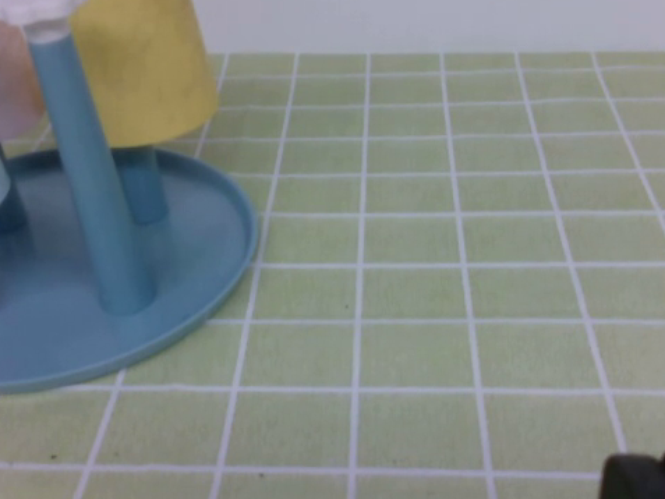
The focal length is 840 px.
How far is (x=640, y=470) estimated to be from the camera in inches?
4.17

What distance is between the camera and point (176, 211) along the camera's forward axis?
0.441 meters

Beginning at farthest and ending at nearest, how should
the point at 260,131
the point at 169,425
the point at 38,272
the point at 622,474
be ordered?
the point at 260,131
the point at 38,272
the point at 169,425
the point at 622,474

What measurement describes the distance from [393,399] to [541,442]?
2.31 inches

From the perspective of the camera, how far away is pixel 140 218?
42.9 cm

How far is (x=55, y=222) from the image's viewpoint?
43.6cm

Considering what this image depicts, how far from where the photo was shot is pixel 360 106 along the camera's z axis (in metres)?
0.534

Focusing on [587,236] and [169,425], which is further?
[587,236]

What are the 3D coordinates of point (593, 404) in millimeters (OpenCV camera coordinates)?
(102, 61, 332)

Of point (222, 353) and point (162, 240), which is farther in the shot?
point (162, 240)

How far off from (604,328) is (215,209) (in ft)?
0.661

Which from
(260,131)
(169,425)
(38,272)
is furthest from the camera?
(260,131)

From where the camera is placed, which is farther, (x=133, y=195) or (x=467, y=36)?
(x=467, y=36)

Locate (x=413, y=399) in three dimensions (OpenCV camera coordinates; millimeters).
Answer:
(32, 60, 336)

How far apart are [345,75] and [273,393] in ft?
0.942

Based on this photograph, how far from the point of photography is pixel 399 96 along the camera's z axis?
541mm

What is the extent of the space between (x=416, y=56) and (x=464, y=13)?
42 millimetres

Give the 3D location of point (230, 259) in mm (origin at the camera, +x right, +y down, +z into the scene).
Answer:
(-49, 5, 405)

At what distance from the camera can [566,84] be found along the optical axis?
0.545m

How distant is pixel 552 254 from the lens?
40.7cm

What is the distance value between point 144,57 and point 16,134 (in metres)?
0.082

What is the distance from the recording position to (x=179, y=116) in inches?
15.06

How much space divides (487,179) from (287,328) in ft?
0.511
